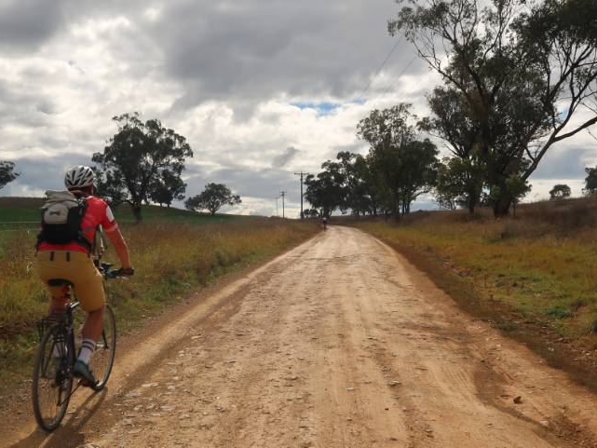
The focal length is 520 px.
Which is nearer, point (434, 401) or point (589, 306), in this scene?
point (434, 401)

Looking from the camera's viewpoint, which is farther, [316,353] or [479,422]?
[316,353]

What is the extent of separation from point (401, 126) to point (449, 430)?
183 feet

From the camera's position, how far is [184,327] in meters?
7.73

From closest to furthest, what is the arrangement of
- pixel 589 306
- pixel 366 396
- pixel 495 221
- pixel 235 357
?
pixel 366 396, pixel 235 357, pixel 589 306, pixel 495 221

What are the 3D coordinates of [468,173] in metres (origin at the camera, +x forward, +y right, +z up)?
(34.71, 10.91, 3.26)

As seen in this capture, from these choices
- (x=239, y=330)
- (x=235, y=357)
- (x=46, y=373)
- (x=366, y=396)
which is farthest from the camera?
(x=239, y=330)

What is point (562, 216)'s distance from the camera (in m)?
25.5

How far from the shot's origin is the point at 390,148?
2315 inches

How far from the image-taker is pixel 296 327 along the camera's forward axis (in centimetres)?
766

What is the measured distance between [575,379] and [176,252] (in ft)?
37.7

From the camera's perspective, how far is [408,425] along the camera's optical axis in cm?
419

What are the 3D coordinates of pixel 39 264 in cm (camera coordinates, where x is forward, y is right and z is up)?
(400, -208, -32)

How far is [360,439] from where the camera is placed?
3914 millimetres

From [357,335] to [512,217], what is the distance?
24994mm

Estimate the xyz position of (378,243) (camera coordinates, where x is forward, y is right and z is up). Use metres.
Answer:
(29.08, 4.36, -1.08)

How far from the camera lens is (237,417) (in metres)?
4.26

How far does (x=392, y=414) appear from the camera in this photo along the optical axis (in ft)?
14.5

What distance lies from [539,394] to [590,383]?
78 cm

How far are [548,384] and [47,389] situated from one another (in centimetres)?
468

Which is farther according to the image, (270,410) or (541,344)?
(541,344)

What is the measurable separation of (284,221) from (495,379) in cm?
5807

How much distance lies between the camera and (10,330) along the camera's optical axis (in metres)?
6.27
